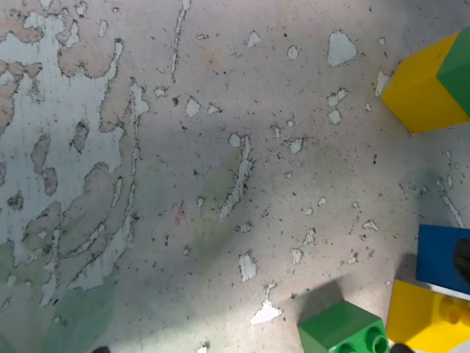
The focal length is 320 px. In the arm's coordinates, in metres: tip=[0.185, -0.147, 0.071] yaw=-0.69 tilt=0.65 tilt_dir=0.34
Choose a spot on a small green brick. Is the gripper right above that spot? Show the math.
Small green brick: pixel (341, 344)
Going straight down, the gripper lands at: (202, 292)
Offset right in the image: about 0.056 m
Offset up in the image: about -0.020 m
Image right, in the arm's axes = (cos(yaw), sin(yaw)) = (cos(-0.69), sin(-0.69)) = (0.771, -0.637)
Image up, in the arm's axes = (-sin(yaw), cos(yaw)) = (0.637, 0.771)
Move = offset right * image right + offset up * image up = 0.056 * (0.771, -0.637) + (-0.020) * (0.637, 0.771) = (0.030, -0.051) m
New position = tip + move = (0.185, -0.147) + (0.030, -0.051) = (0.215, -0.198) m
Distance to move = sqrt(0.030^2 + (-0.051)^2) = 0.059 m
Lined up (within 0.02 m)? 0.059 >= 0.02, so no
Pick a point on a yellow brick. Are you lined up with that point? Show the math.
Yellow brick: pixel (430, 317)
Going straight down, the gripper lands at: (202, 292)
Offset right in the image: about 0.109 m
Offset up in the image: about -0.015 m
Image right, in the arm's axes = (cos(yaw), sin(yaw)) = (cos(-0.69), sin(-0.69)) = (0.771, -0.637)
Image up, in the arm's axes = (-sin(yaw), cos(yaw)) = (0.637, 0.771)
Move = offset right * image right + offset up * image up = 0.109 * (0.771, -0.637) + (-0.015) * (0.637, 0.771) = (0.074, -0.081) m
New position = tip + move = (0.185, -0.147) + (0.074, -0.081) = (0.259, -0.228) m
Distance to move = sqrt(0.074^2 + (-0.081)^2) = 0.110 m
Lined up (within 0.02 m)? 0.110 >= 0.02, so no
